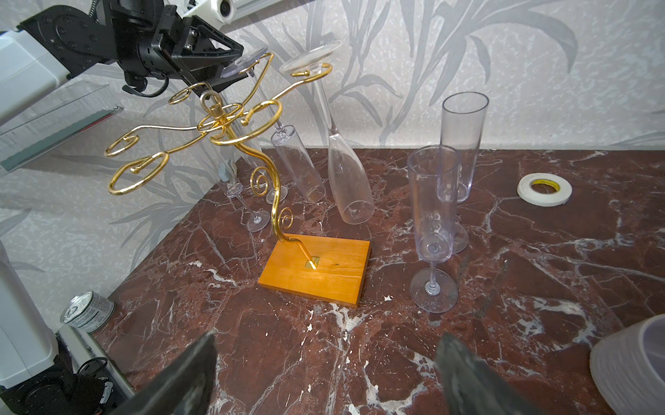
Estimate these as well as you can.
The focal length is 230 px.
what's the gap in depth from the surface at (487, 322) to the surface at (197, 169)
(A) 43 inches
(B) 21 inches
B
what's the gap in depth from the surface at (392, 327) to the surface at (127, 128)
(A) 12 inches
(B) 23 inches
A
what's the gap in depth from the surface at (359, 295) to the surface at (70, 253)
(A) 8 inches
(B) 14 inches
A
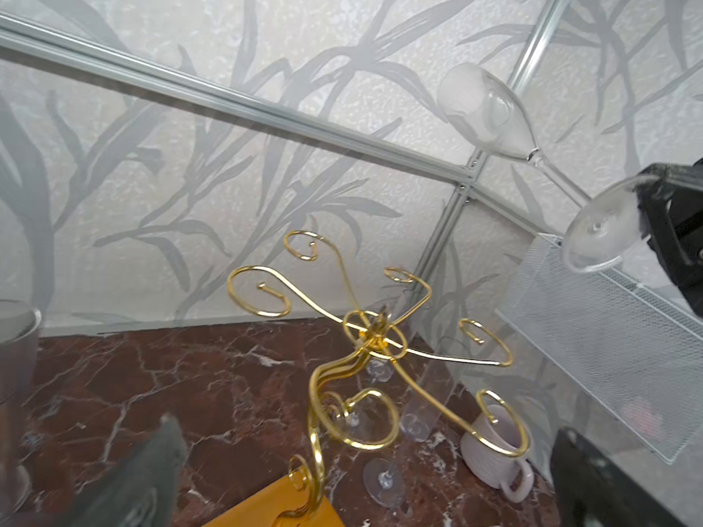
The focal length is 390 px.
what's the gap in depth from the surface at (282, 489) to the surface at (133, 303)
(A) 6 inches
(B) 13 inches
(C) 3 inches
A
what's the gap in depth from the surface at (324, 500) to the surface at (492, 241)
(A) 16 inches
(B) 73 inches
(C) 34 inches
(D) 7 inches
A
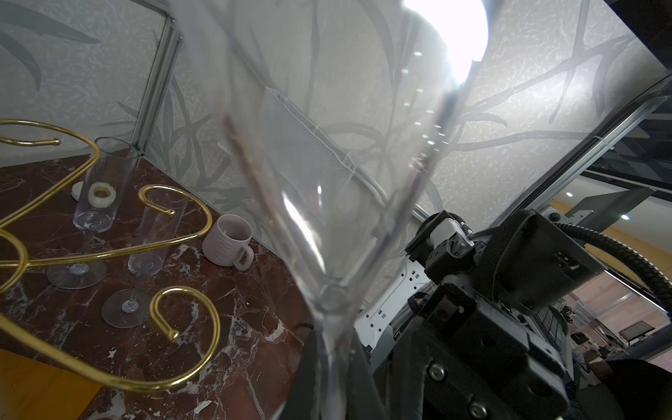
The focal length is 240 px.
what's the gap in depth from the surface at (168, 350) to the surface at (189, 270)
(A) 3 inches
(B) 5 inches
(C) 9 inches
B
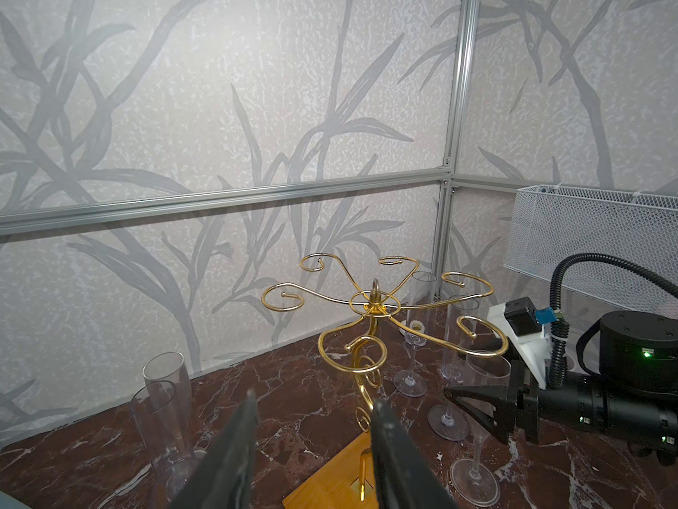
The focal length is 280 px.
what's the gap in depth from the surface at (184, 270) to the surface at (287, 331)
(A) 15 inches
(B) 8 inches
B
